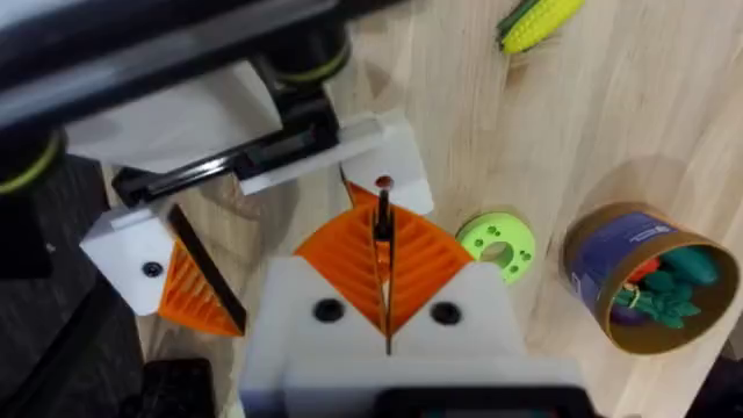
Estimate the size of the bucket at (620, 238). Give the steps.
Actual size ≈ 15.9 cm
Edges: (606, 207), (698, 336)
Size in the image = √((698 - 606)² + (336 - 207)²) = 158 px
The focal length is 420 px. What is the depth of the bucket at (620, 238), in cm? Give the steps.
Depth = focal length · actual size / size in the image = 420 · 15.9 / 158 = 42.3 cm
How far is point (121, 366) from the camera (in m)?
1.521
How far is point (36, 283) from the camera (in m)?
1.371
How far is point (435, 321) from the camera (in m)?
0.135
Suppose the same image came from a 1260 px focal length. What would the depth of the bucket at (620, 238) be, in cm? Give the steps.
Depth = focal length · actual size / size in the image = 1260 · 15.9 / 158 = 126.8 cm
